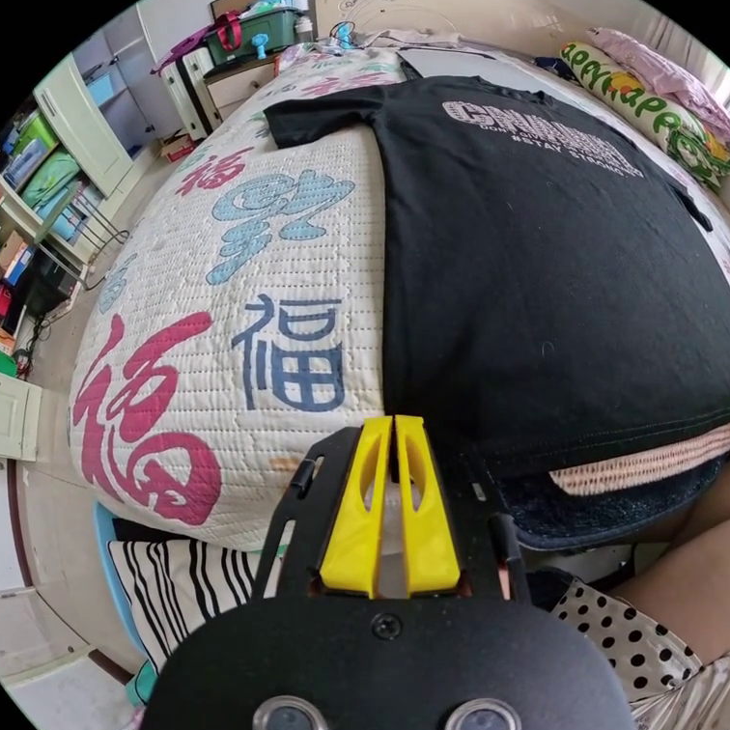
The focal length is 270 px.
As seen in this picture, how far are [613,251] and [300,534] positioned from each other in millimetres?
349

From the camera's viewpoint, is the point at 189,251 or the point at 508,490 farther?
the point at 189,251

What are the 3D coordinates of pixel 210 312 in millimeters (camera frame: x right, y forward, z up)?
(-132, 214, 48)

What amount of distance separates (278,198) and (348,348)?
0.22 meters

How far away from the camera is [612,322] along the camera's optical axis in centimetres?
16.8

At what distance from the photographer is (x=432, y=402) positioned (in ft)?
0.57

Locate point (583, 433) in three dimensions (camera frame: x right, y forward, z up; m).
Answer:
(0.152, 0.145, -0.042)

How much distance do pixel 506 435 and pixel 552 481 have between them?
0.06m

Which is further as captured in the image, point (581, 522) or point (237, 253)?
point (237, 253)

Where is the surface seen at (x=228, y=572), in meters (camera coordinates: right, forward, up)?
(-0.206, 0.285, -0.278)

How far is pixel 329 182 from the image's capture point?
0.28 meters

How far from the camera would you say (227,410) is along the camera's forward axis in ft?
0.60

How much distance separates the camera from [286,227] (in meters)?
0.25

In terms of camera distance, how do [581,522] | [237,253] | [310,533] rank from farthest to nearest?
1. [237,253]
2. [581,522]
3. [310,533]

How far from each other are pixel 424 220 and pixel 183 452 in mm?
271

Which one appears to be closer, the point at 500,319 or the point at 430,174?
the point at 500,319

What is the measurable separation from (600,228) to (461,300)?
0.703ft

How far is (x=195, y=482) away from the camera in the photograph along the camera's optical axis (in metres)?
0.18

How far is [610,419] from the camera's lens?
0.14m

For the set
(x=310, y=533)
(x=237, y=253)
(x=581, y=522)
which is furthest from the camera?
(x=237, y=253)

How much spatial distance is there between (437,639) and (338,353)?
0.17 m

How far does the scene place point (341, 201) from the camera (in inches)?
10.27

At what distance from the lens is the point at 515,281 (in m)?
0.19
